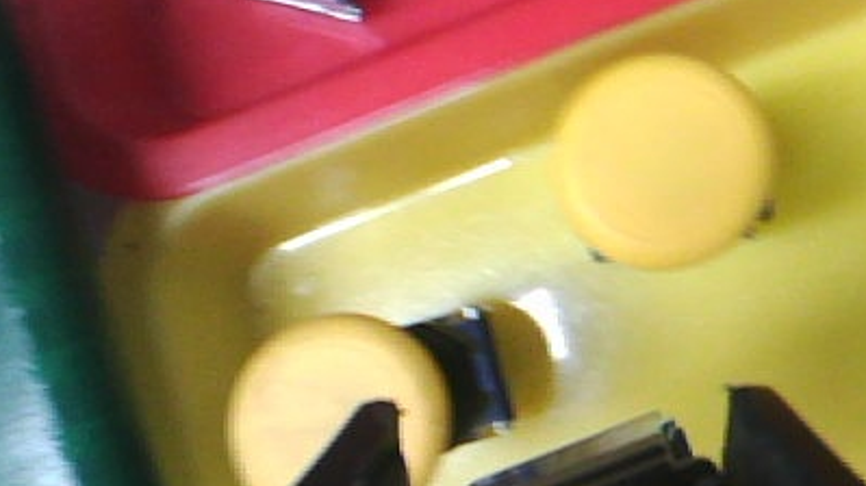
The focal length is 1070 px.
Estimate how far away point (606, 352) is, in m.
0.256
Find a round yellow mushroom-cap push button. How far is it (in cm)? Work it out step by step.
Pixel: (663, 142)
Edges: (554, 161), (773, 161)
Apparent size = 773 - 554 = 219 px
Physical size ≈ 3.8 cm
Depth = focal length · physical size / apparent size = 1070 · 3.8 / 219 = 18.6 cm
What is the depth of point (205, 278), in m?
0.247
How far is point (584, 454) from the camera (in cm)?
12.3
